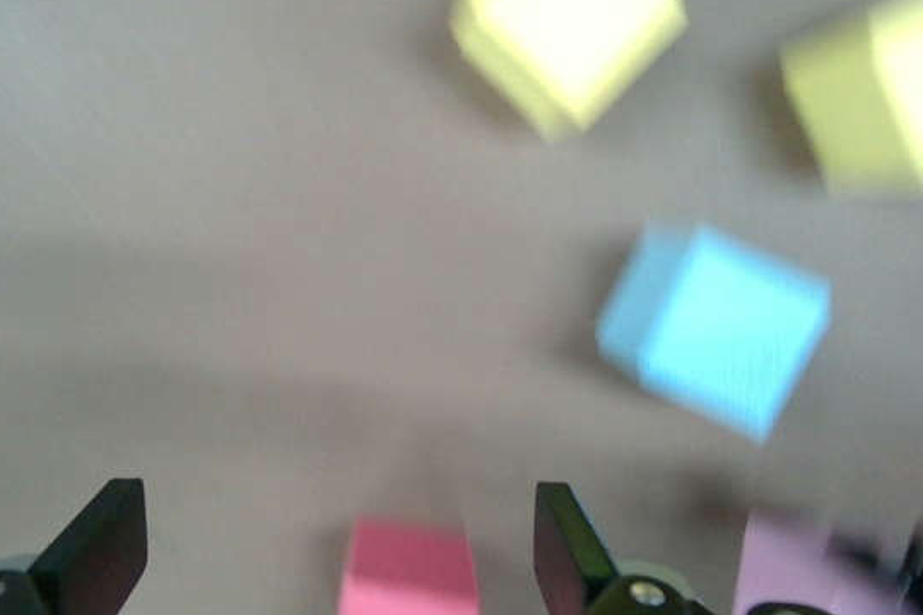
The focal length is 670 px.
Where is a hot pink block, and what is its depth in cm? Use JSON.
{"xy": [407, 603], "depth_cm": 28.3}
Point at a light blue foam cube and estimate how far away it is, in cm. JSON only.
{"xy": [711, 322], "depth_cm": 27.8}
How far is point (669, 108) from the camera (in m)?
0.316
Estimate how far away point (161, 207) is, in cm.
33.0
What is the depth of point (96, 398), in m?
0.341
